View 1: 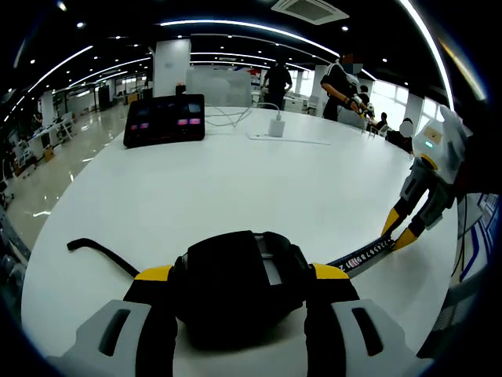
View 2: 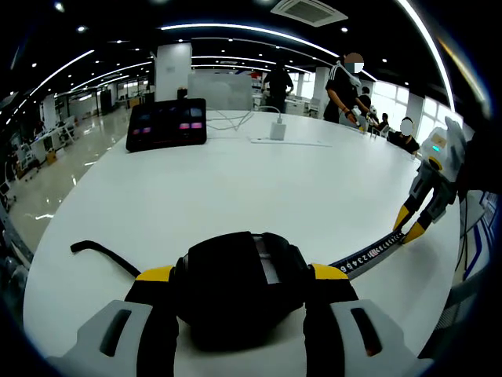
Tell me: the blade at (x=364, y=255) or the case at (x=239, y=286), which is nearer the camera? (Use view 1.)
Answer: The case
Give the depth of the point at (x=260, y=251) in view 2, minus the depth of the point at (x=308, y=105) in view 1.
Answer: -4.877 m
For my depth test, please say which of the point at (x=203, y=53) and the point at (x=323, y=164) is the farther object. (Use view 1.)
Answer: The point at (x=203, y=53)
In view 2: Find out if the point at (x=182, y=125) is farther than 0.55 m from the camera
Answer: No
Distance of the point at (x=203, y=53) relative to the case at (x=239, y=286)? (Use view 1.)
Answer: 6.764 m
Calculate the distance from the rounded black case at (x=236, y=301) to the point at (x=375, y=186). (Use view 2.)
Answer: 0.427 m
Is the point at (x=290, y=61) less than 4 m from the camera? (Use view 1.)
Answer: No
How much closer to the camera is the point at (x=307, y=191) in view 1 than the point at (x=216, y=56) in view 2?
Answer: 4.289 m
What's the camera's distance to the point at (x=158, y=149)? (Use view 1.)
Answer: 0.356 m
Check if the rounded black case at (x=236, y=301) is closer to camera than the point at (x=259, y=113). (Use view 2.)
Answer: Yes
